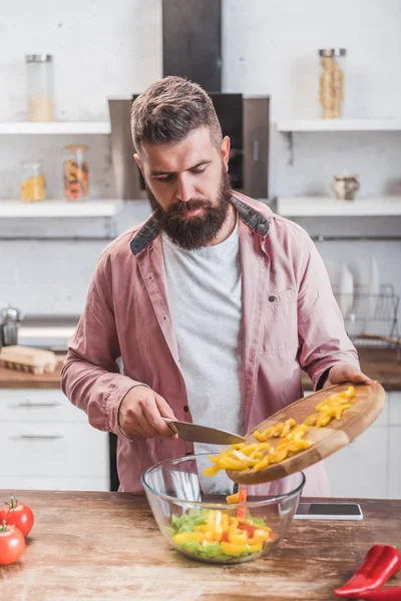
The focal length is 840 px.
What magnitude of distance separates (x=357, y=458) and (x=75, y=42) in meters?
2.12

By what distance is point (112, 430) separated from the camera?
1.80 m

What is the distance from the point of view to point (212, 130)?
1840 mm

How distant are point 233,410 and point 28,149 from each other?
2.22m

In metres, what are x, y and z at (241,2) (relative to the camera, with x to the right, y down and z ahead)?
(0.17, -1.27, 3.55)

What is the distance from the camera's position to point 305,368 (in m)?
2.03

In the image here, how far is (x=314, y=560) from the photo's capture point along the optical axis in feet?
4.96

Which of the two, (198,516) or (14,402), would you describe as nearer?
(198,516)

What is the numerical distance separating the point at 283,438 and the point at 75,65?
257 centimetres

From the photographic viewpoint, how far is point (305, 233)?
2047mm

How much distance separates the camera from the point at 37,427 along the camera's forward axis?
3.32 metres

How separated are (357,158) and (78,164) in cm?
122

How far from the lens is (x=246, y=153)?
11.5ft

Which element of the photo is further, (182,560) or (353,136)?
(353,136)

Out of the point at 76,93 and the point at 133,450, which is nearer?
the point at 133,450

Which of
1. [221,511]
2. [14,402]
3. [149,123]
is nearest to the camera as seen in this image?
[221,511]

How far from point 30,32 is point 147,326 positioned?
2.19 meters

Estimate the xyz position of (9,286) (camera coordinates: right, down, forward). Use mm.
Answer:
(-881, -62, 3863)

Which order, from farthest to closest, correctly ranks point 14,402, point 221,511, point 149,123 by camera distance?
point 14,402
point 149,123
point 221,511

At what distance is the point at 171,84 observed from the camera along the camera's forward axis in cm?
184

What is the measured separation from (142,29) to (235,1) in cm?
41

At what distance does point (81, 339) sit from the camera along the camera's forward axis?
203 centimetres

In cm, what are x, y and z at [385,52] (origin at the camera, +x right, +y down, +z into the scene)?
(79, -106, 356)
